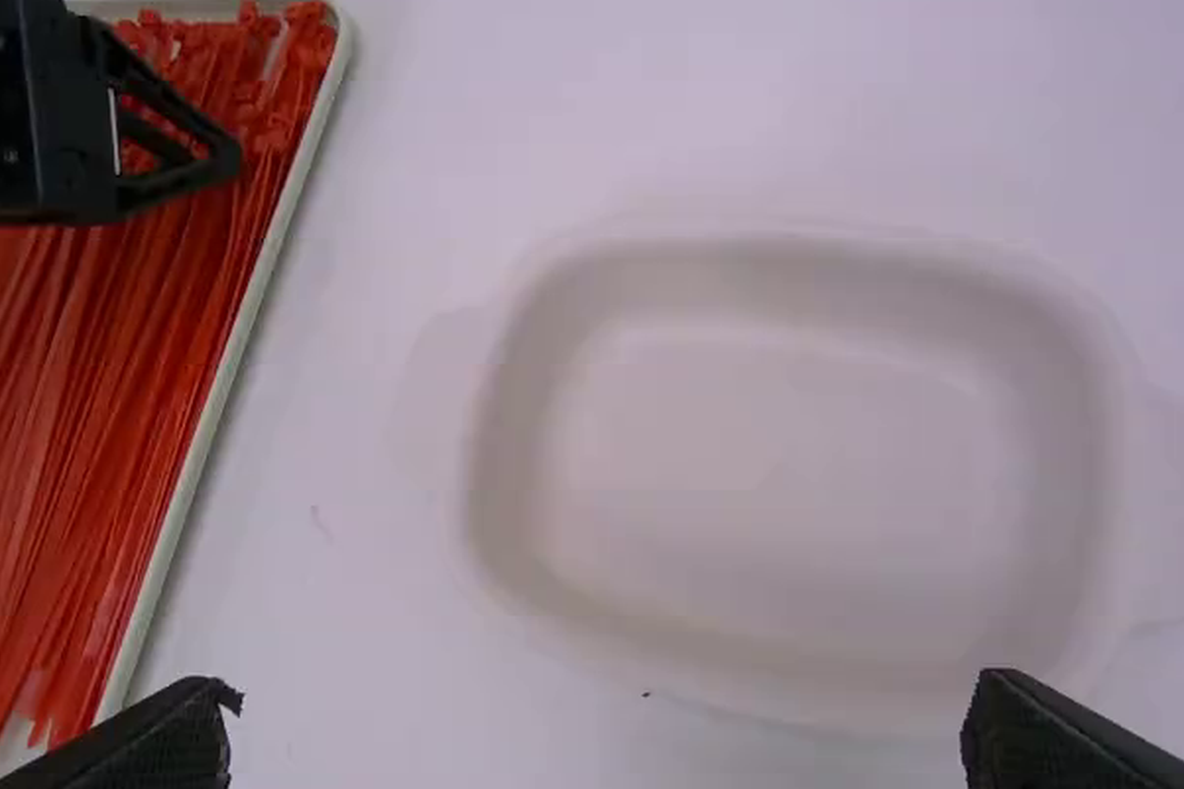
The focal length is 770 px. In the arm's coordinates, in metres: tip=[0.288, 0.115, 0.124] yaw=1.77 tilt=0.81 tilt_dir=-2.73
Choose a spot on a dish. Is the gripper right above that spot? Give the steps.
Dish: pixel (791, 465)
Going straight down, the gripper lands at: (706, 710)
Offset right in the image: about 0.029 m
Offset up in the image: about 0.078 m
Image right, in the arm's axes = (cos(yaw), sin(yaw)) = (cos(1.77), sin(1.77)) = (-0.198, 0.980)
Image up, in the arm's axes = (-sin(yaw), cos(yaw)) = (-0.980, -0.198)
Move = offset right * image right + offset up * image up = 0.029 * (-0.198, 0.980) + 0.078 * (-0.980, -0.198) = (-0.082, 0.013) m
Target = tip + move = (0.288, 0.115) + (-0.082, 0.013) = (0.206, 0.128) m
Distance to move = sqrt((-0.082)^2 + 0.013^2) = 0.083 m
Lined up (within 0.02 m)? 0.083 >= 0.02, so no
